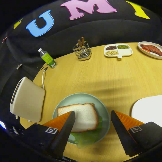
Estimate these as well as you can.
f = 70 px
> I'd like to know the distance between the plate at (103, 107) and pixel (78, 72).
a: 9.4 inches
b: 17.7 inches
a: 9.4 inches
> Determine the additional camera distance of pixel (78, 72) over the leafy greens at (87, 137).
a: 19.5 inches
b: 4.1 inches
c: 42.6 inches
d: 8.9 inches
d: 8.9 inches
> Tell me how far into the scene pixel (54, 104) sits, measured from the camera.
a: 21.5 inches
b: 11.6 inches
b: 11.6 inches
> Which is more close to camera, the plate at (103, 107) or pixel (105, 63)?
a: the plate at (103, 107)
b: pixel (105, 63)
a: the plate at (103, 107)
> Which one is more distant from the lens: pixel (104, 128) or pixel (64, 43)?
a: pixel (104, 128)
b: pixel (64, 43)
b: pixel (64, 43)
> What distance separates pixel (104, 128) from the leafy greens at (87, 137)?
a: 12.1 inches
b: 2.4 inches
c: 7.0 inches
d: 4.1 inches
b: 2.4 inches
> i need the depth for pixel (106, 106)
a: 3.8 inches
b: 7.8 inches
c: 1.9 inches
b: 7.8 inches
